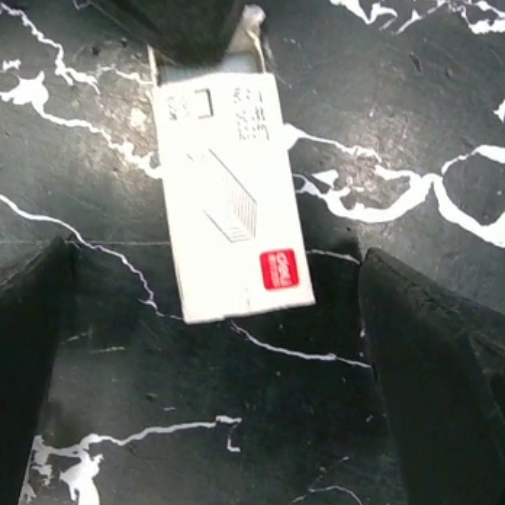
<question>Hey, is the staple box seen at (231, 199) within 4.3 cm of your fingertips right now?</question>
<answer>yes</answer>
